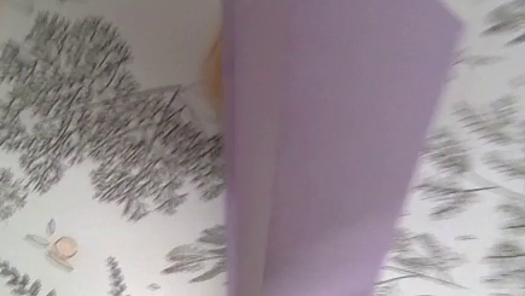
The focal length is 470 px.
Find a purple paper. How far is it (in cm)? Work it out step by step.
Position in the image: (339, 50)
Endpoints: (226, 85), (430, 118)
Size in pixels = sqrt((430 - 226)^2 + (118 - 85)^2) = 207 px
Real size: about 7.5 cm
Depth = focal length * real size / size in pixels = 470 * 7.5 / 207 = 17.0 cm
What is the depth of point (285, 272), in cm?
17.4
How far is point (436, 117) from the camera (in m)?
0.17
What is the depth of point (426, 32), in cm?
16.6
